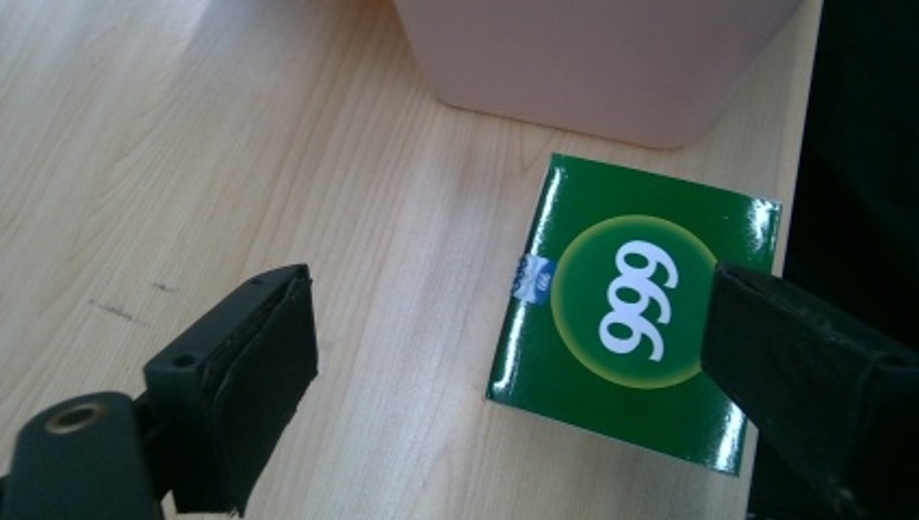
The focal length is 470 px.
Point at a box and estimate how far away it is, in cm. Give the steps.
Location: (633, 232)
Opposite edges: (611, 434), (674, 180)
Apparent size = sqrt((674 - 611)^2 + (434 - 180)^2) = 262 px
Physical size: about 8.2 cm
Distance from the camera = focal length * physical size / apparent size = 470 * 8.2 / 262 = 14.7 cm
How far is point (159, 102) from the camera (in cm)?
27.8
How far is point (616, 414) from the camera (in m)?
0.136
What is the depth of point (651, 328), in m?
0.141
